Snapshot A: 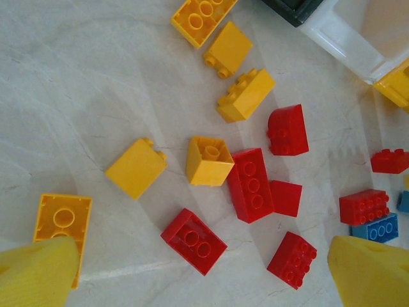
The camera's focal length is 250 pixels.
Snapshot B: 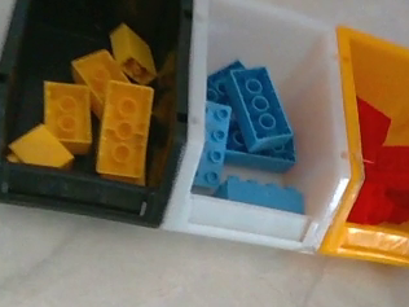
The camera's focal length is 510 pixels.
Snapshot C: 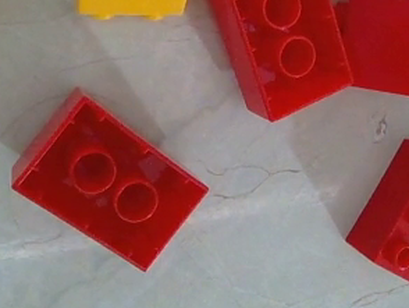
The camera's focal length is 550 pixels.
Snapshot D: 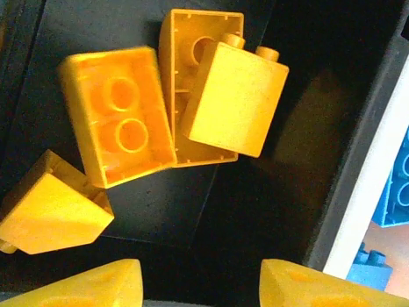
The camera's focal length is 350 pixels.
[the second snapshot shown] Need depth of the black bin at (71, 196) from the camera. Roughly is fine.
about 324 millimetres
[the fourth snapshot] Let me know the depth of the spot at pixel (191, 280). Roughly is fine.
about 162 millimetres
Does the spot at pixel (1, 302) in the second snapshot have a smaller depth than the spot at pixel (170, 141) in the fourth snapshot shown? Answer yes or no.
no
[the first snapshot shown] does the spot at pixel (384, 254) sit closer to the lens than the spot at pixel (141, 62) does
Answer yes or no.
yes
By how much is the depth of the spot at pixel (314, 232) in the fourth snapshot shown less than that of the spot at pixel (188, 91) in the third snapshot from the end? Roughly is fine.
228 millimetres
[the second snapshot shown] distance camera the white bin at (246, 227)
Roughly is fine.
about 357 millimetres
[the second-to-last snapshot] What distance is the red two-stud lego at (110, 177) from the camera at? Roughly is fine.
about 159 millimetres
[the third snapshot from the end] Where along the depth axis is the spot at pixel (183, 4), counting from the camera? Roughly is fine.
about 380 millimetres
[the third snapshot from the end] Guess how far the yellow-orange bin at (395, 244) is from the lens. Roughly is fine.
about 396 millimetres
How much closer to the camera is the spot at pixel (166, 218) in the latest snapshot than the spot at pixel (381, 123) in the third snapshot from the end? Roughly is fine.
297 millimetres
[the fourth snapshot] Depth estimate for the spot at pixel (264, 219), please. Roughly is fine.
about 141 millimetres
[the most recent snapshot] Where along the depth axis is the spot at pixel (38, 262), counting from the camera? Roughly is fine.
about 134 millimetres
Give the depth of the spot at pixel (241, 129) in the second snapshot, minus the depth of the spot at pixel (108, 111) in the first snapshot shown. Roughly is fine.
200 millimetres
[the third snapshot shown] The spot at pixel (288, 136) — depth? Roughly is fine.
about 198 millimetres
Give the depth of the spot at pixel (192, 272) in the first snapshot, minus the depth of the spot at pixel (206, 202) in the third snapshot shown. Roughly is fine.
36 millimetres
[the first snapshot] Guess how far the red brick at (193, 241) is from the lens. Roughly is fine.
about 207 millimetres
